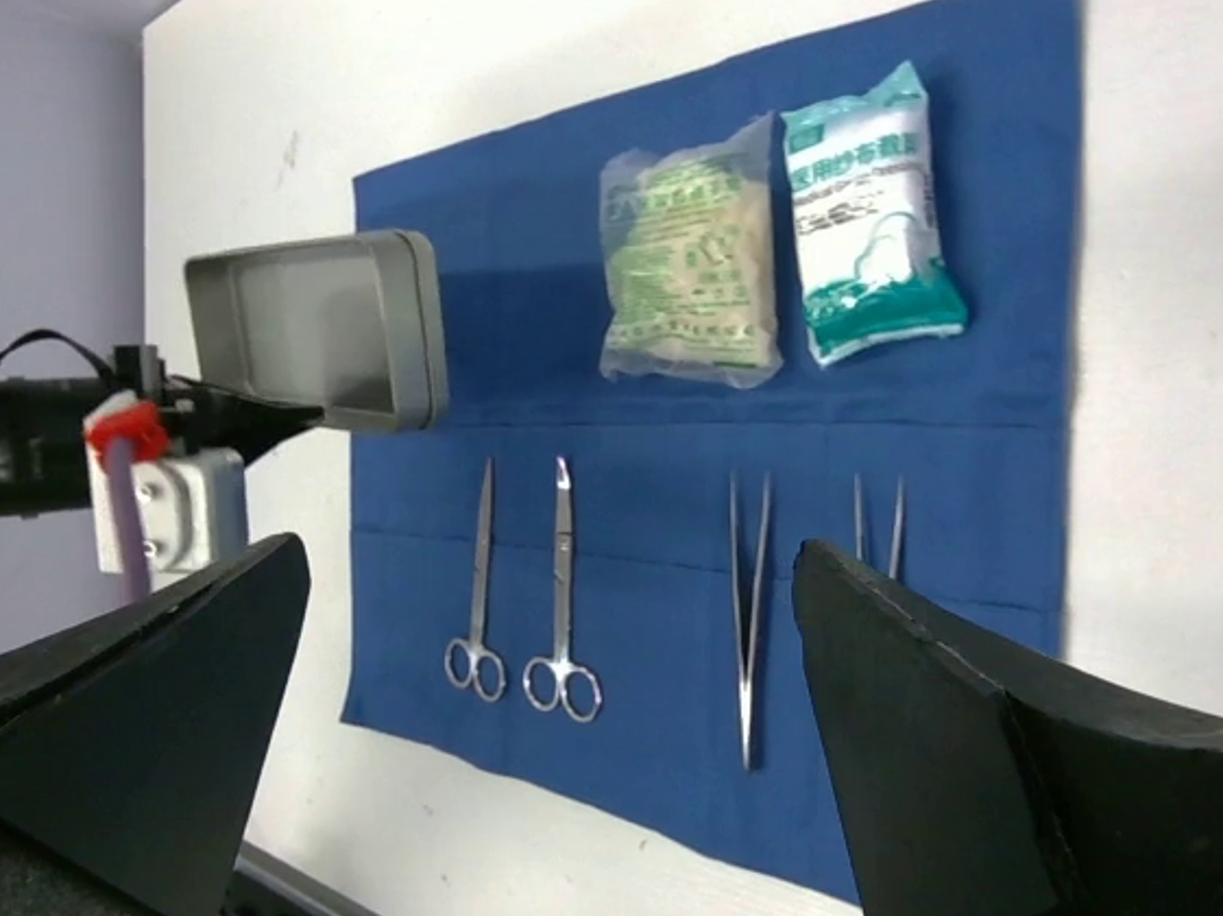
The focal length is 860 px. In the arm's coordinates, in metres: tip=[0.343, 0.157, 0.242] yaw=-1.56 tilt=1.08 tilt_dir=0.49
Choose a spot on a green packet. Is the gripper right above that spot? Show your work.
Green packet: at (875, 282)
Spot straight below the gripper: (968, 511)
Gap right in the picture ~ -0.025 m
Gap up in the picture ~ 0.085 m
Picture right, in the arm's axes = (cos(yaw), sin(yaw)) = (cos(-1.56), sin(-1.56)) = (0.011, -1.000)
Picture up, in the arm's axes = (-sin(yaw), cos(yaw)) = (1.000, 0.011)
Move = gap right * picture right + gap up * picture up = -0.025 * (0.011, -1.000) + 0.085 * (1.000, 0.011) = (0.085, 0.026) m
Goal = tip + move = (0.343, 0.157) + (0.085, 0.026) = (0.428, 0.183) m
Distance to move = sqrt(0.085**2 + 0.026**2) = 0.089 m
Lined up (within 0.02 m)? 0.089 >= 0.02, so no
